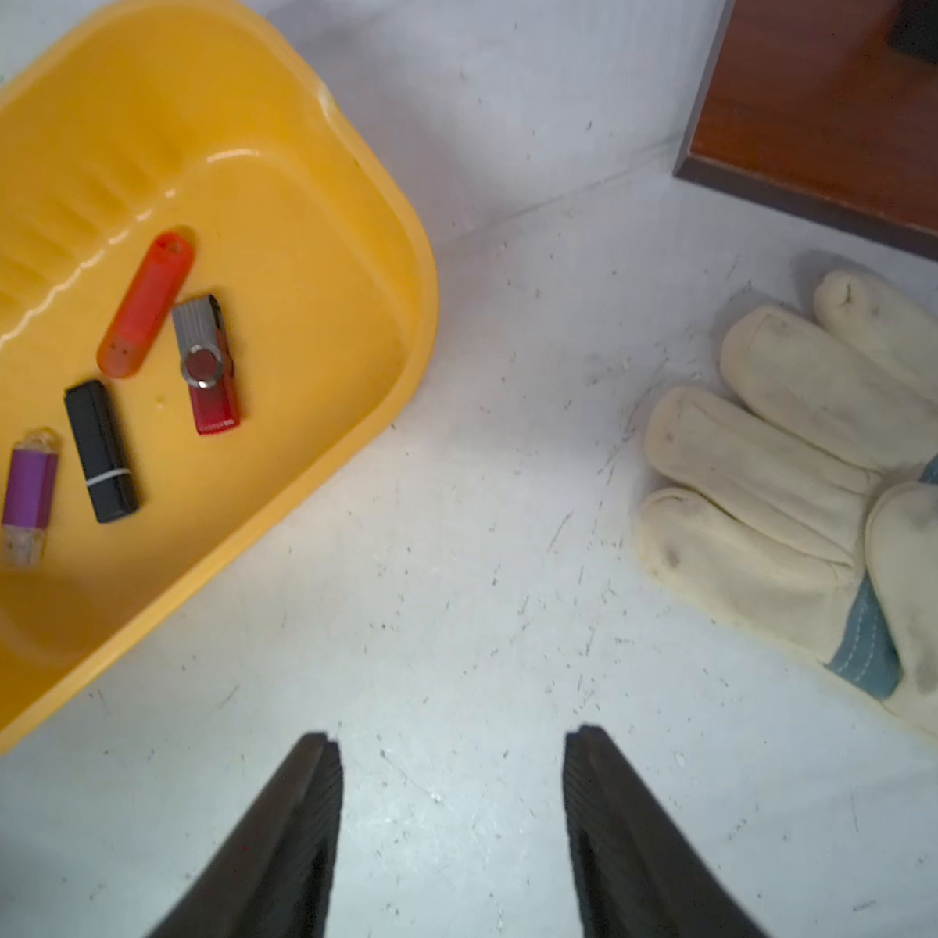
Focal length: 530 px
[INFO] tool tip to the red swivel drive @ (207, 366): 7.1 in
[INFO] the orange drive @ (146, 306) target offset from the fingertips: 5.2 in left / 1.7 in up / 6.5 in forward
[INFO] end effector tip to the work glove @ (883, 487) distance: 8.2 in
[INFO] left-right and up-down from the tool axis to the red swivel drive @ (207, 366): 4.0 in left / 0.9 in up
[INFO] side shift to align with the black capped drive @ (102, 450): 5.8 in left
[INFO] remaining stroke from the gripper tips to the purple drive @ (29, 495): 5.1 in
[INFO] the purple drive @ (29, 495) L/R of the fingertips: Left
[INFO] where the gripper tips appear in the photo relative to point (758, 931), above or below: Above
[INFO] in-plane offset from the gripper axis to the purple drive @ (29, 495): 7.1 in left / 1.0 in down
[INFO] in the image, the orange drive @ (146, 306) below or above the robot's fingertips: Above
